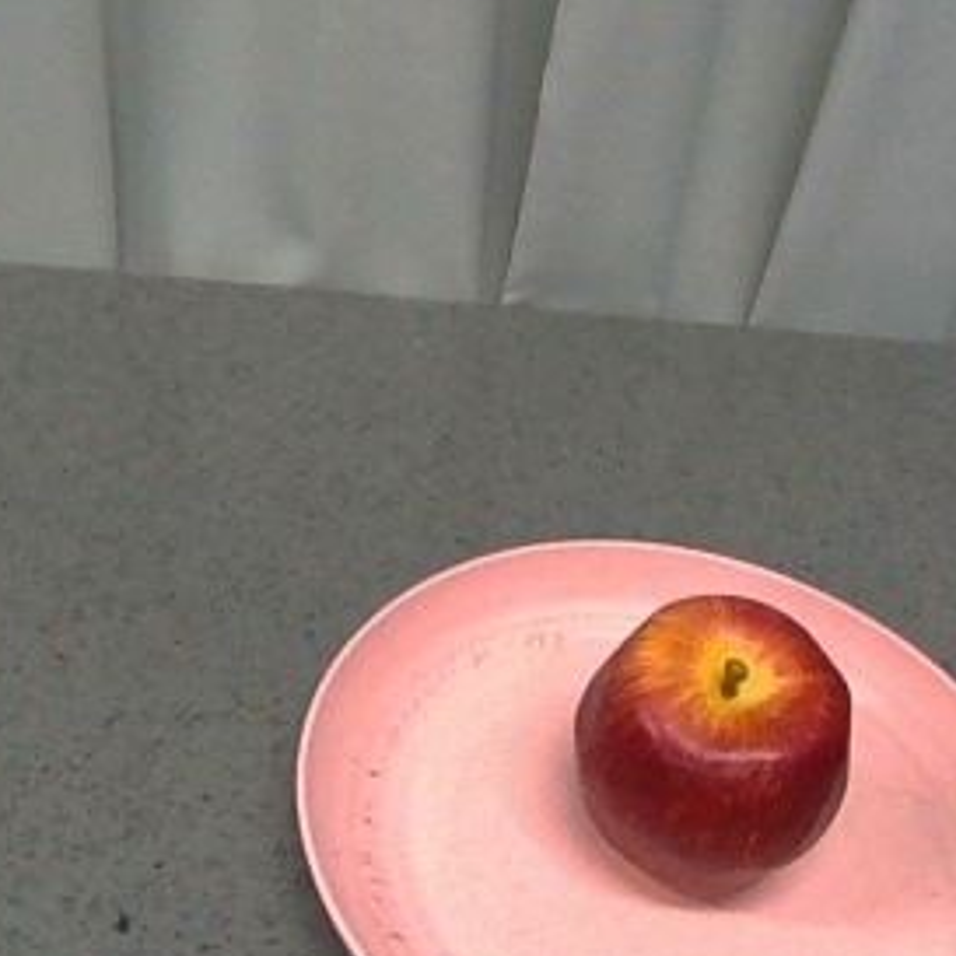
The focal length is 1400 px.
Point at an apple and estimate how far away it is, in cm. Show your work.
Location: (712, 719)
Endpoints: (612, 847), (815, 644)
Size in pixels = √((815 - 612)² + (847 - 644)²) = 287 px
Actual size ≈ 8.2 cm
Depth = focal length × actual size / size in pixels = 1400 × 8.2 / 287 = 40.0 cm
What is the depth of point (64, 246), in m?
0.743
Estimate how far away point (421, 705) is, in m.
0.467
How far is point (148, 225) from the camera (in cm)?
74.2
